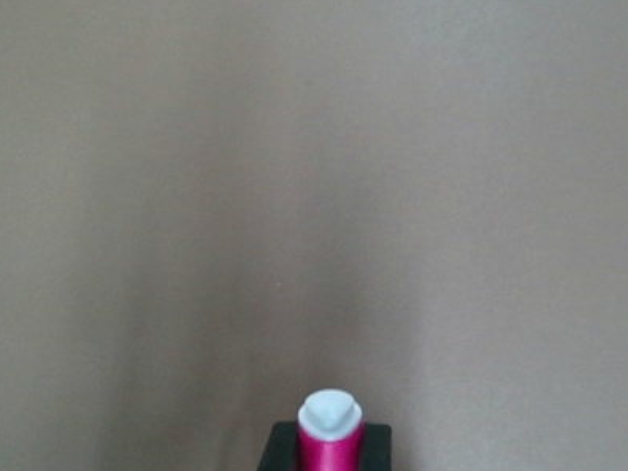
Query: How far into the scene is the spot at (324, 62), counting from the camera in centimetres? Use a full sentence.
Result: The distance between the camera and the spot at (324, 62) comes out to 32.2 centimetres.
Query: How far is the spot at (179, 216) from where the picture was taken in centimetres? Use a full sentence.
Result: Seen from the camera, the spot at (179, 216) lies at a depth of 30.6 centimetres.
Query: Estimate the camera's range to the spot at (382, 275). Use centimetres. Use a full sentence.
Result: The distance from the camera to the spot at (382, 275) is 29.0 centimetres.
Query: What distance separates the spot at (129, 356) from the camera in centimetres? Use a full sentence.
Result: The range from the camera to the spot at (129, 356) is 29.0 centimetres.
Query: So how far away from us is the spot at (105, 191) in this picture in centimetres? Use a full sentence.
Result: The camera is separated from the spot at (105, 191) by 31.2 centimetres.
Query: Based on this photo, what's the distance between the spot at (382, 275) and the spot at (179, 216) in centimetres? Use a full sentence.
Result: As the crow flies, the spot at (382, 275) to the spot at (179, 216) is 10.3 centimetres.
